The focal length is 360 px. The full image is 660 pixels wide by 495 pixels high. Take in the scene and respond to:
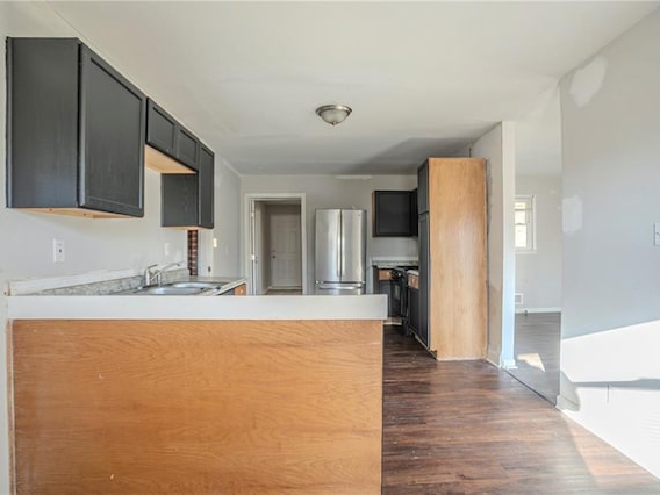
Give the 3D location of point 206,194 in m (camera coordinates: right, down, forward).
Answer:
(-1.08, -0.46, 3.15)

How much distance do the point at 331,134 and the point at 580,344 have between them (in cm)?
290

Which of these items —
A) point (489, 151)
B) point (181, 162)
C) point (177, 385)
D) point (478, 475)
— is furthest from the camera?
point (489, 151)

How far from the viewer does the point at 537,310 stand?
630 centimetres

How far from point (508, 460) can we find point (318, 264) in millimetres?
3900

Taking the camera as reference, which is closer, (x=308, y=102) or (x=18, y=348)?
(x=18, y=348)

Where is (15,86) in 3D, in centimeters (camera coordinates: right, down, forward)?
(-131, -67, 152)

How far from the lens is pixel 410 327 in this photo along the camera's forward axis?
4.79 m

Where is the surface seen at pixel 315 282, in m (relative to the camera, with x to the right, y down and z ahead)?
(-0.23, 0.56, 5.70)

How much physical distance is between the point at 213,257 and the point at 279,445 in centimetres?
338

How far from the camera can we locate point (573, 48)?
2.16 m

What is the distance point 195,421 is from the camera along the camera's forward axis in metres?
1.44

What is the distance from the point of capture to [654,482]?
1810 mm

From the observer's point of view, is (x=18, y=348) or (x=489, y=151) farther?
(x=489, y=151)

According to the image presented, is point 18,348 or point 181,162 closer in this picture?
point 18,348

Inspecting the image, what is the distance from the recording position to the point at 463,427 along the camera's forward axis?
93.9 inches

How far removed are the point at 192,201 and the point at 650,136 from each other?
304 centimetres

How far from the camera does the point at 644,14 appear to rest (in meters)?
1.85

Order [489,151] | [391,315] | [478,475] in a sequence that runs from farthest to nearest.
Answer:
[391,315] > [489,151] > [478,475]

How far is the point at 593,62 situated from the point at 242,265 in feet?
16.8

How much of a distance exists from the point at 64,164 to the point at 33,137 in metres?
0.17

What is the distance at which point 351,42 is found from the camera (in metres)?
2.08

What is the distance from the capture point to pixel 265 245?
832cm
